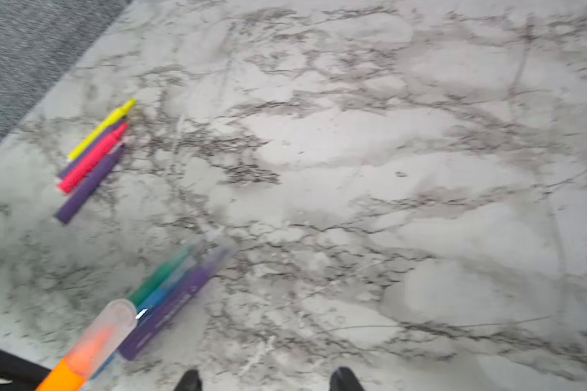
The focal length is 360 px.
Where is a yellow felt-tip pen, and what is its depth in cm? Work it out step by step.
Location: (119, 112)
Opposite edges: (68, 157), (134, 100)
Size in the image = sqrt((134 - 68)**2 + (157 - 100)**2) = 87 px
Physical size ~ 11.6 cm
Depth = focal length * physical size / size in the image = 360 * 11.6 / 87 = 48.0 cm
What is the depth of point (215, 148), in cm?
41.2
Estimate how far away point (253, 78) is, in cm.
45.9
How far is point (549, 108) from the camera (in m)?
0.291
